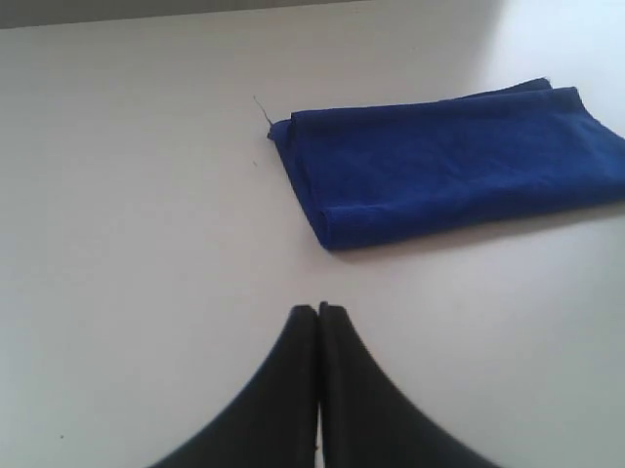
Which one's nearer, the point at (613, 145) or the point at (524, 58)?
[a] the point at (524, 58)
[b] the point at (613, 145)
=> [b] the point at (613, 145)
what depth is the point at (610, 337) at
[a] 295 millimeters
[b] 138 millimeters
=> [a] 295 millimeters
In this image, which is closer: the point at (414, 319) or the point at (255, 190)?
[a] the point at (414, 319)
[b] the point at (255, 190)
=> [a] the point at (414, 319)
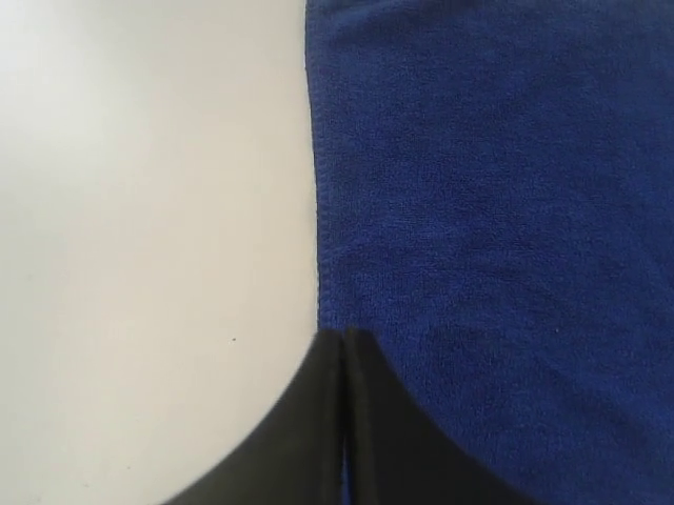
Which one's nearer, the point at (233, 379) or the point at (130, 105)?
[a] the point at (233, 379)
[b] the point at (130, 105)
=> [a] the point at (233, 379)
what depth is the point at (472, 32) at
[a] 37 millimeters
[b] 272 millimeters
[c] 73 millimeters
[d] 140 millimeters
=> [b] 272 millimeters
In this image, which is closer: the point at (409, 481) or the point at (196, 149)?
[a] the point at (196, 149)
[b] the point at (409, 481)
=> [b] the point at (409, 481)
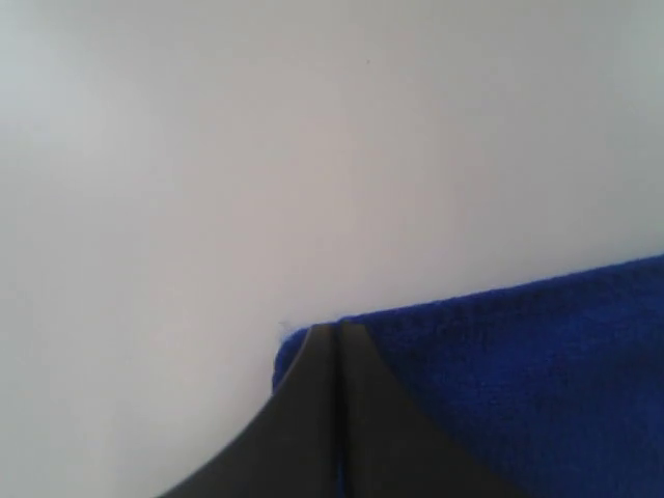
what depth is the point at (118, 304) at
[a] 198 millimeters
[b] 134 millimeters
[c] 291 millimeters
=> [b] 134 millimeters
